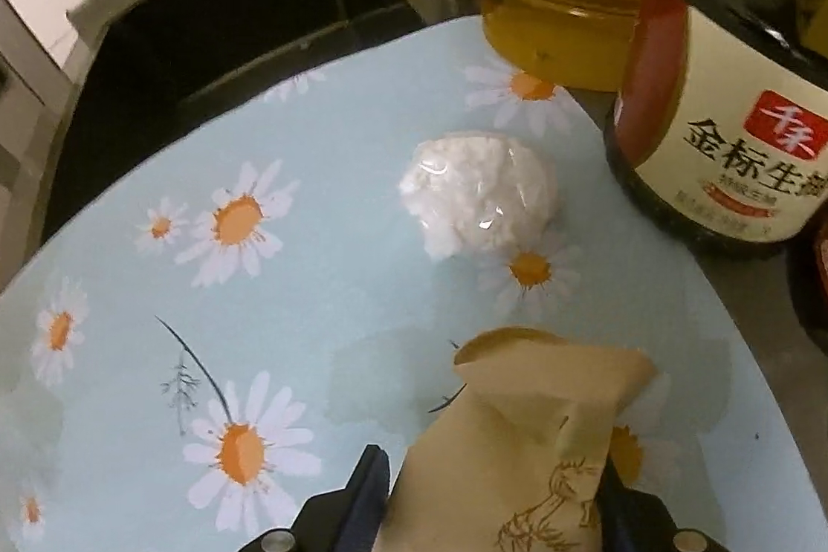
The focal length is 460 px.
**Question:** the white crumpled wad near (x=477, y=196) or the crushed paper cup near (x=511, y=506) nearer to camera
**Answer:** Of the white crumpled wad near (x=477, y=196) and the crushed paper cup near (x=511, y=506), the shallower in depth is the crushed paper cup.

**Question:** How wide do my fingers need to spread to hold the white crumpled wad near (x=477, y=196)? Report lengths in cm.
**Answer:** Side to side, the width of the white crumpled wad near (x=477, y=196) is about 5.2 cm.

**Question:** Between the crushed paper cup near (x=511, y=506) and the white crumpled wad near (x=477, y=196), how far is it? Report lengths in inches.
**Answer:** The distance of the white crumpled wad near (x=477, y=196) from the crushed paper cup near (x=511, y=506) is about 3.6 in.

